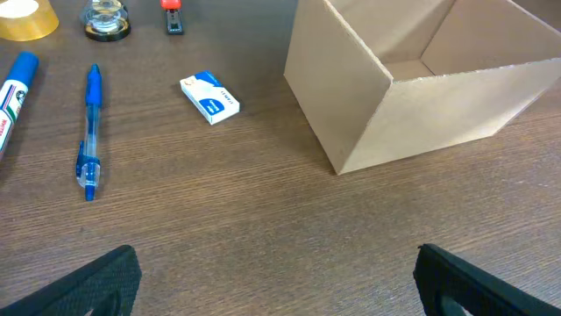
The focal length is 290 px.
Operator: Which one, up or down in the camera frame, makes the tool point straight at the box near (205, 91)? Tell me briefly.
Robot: The gripper should go up.
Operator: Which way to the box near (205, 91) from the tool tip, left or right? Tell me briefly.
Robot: For the box near (205, 91), it's left.
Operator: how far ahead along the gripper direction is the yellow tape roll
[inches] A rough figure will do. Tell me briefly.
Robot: Roughly 9 in ahead of the tips.
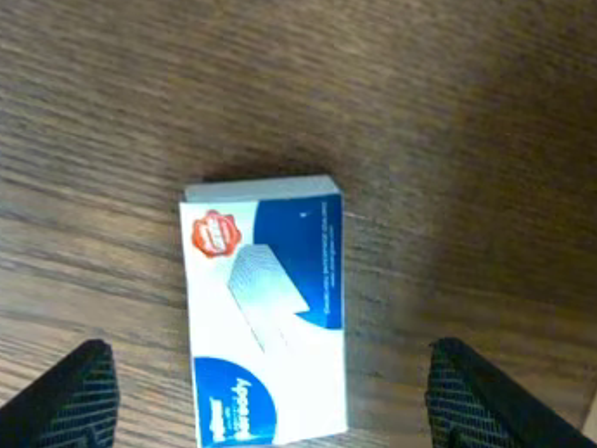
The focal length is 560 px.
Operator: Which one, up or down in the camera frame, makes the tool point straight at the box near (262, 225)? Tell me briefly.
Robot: The gripper should go up.
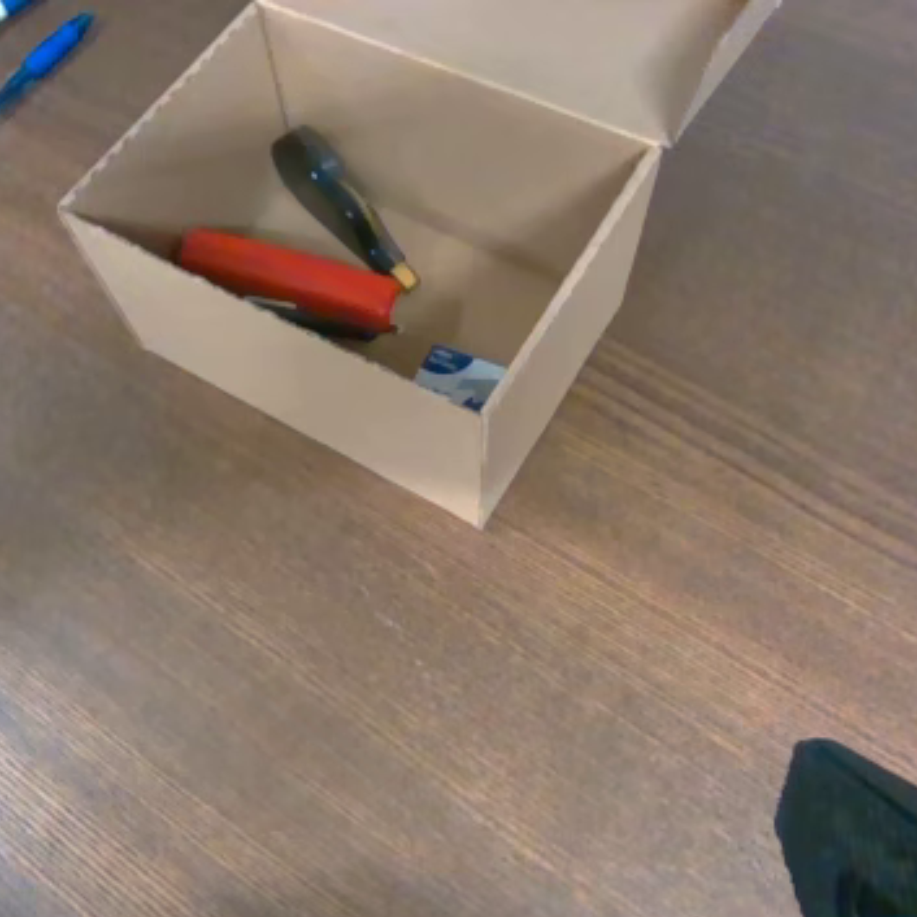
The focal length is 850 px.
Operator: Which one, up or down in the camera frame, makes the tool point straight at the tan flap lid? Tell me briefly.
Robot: The gripper should go up.
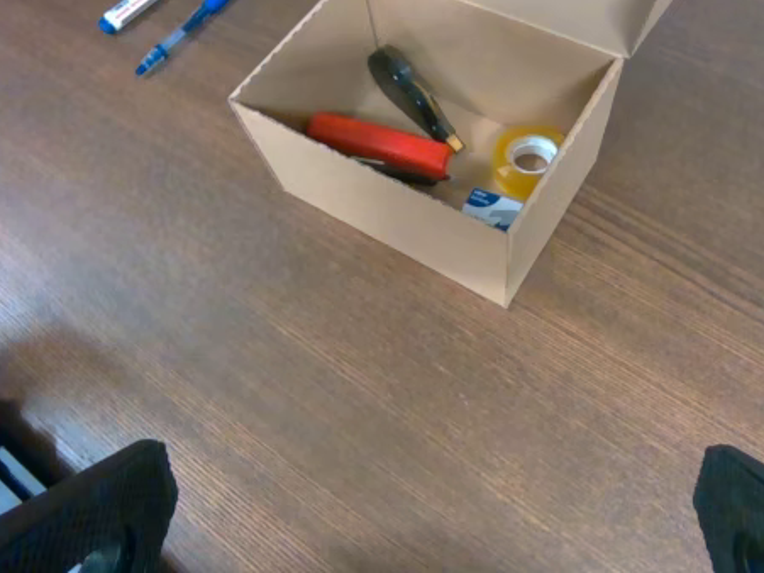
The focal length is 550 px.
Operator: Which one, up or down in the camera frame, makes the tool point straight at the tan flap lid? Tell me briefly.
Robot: The gripper should go up.
